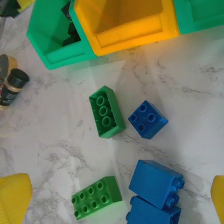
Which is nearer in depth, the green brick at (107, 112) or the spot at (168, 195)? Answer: the spot at (168, 195)
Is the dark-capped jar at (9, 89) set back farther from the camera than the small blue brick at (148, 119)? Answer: yes
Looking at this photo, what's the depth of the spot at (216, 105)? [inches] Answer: about 7.1 inches
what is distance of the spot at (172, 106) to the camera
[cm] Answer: about 20.8 centimetres
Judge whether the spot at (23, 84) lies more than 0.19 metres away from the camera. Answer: yes
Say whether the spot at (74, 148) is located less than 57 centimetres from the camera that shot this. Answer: yes
